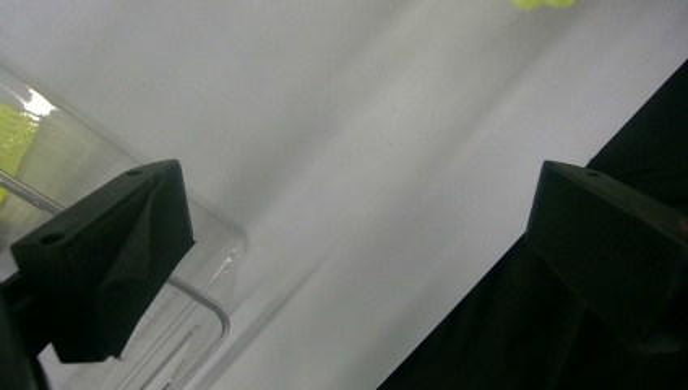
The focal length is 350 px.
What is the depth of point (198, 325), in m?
0.204
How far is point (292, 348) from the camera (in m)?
0.219
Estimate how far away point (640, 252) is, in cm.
6.4
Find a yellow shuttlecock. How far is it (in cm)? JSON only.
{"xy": [18, 121], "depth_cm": 16.1}
